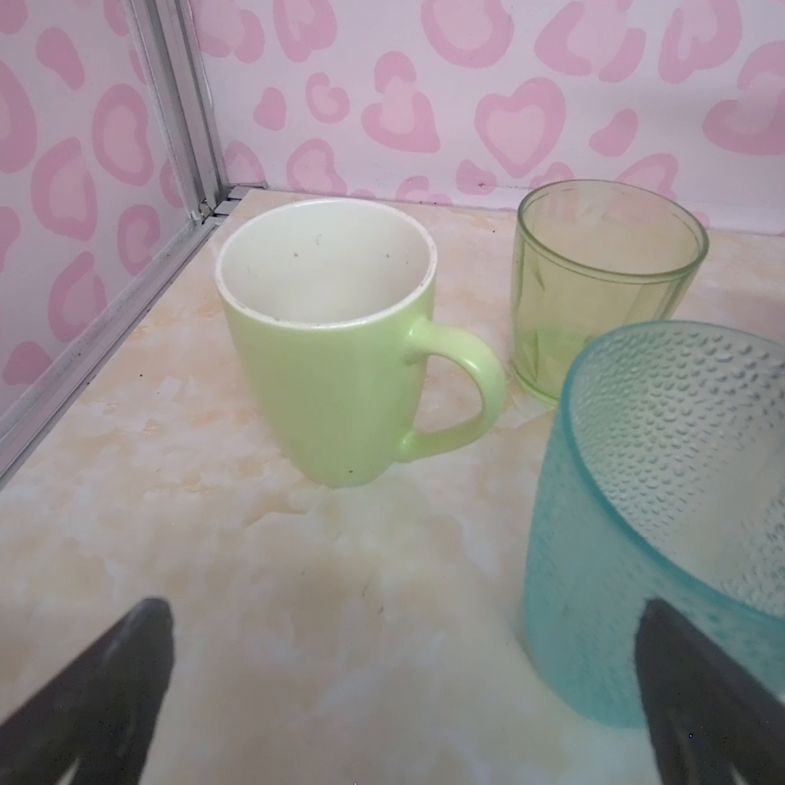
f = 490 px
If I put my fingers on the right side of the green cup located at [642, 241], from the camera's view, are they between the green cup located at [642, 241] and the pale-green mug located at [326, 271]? No.
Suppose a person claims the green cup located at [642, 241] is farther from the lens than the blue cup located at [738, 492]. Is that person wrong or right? Right.
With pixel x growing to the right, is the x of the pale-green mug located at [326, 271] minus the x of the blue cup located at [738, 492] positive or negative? Negative.
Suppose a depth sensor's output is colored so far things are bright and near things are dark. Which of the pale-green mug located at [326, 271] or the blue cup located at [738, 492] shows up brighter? The pale-green mug.
